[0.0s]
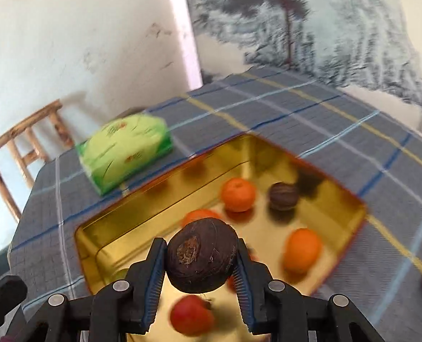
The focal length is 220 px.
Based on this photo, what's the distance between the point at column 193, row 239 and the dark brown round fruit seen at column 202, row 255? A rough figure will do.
Roughly 10 millimetres.

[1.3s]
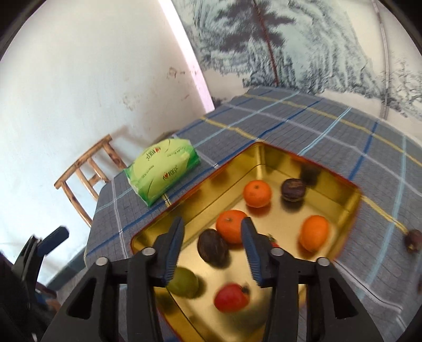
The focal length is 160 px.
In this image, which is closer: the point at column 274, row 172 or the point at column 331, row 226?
The point at column 331, row 226, it seems.

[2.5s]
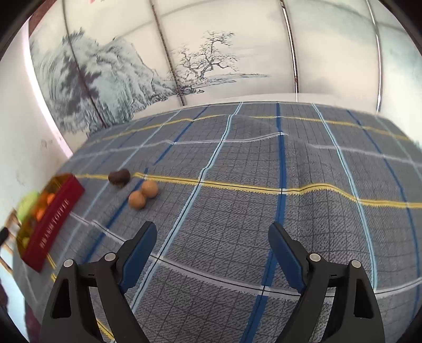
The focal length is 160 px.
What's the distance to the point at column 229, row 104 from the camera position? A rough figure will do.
440 millimetres.

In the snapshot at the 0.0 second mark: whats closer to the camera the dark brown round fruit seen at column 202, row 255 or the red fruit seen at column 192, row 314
The dark brown round fruit, it seems.

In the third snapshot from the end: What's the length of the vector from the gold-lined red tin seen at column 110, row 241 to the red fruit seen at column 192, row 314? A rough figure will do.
I'd say 132 millimetres.

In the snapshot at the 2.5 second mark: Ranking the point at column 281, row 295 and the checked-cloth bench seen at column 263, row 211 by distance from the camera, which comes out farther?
The checked-cloth bench seen at column 263, row 211, I'd say.

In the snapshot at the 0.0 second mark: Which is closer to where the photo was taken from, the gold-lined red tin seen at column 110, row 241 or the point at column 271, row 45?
Looks like the gold-lined red tin seen at column 110, row 241.

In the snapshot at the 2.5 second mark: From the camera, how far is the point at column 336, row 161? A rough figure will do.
Roughly 180 millimetres.

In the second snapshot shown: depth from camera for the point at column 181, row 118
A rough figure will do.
It's 1012 millimetres away.

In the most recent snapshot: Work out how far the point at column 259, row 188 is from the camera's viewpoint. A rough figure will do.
184 millimetres, roughly.

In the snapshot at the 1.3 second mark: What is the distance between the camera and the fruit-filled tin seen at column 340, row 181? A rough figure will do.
Looks like 151 millimetres.

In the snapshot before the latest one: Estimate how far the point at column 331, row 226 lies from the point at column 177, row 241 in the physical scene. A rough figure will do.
Close to 184 millimetres.

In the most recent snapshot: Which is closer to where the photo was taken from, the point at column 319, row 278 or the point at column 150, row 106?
The point at column 319, row 278 is closer to the camera.

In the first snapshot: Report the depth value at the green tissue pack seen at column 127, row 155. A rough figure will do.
280 millimetres, roughly.

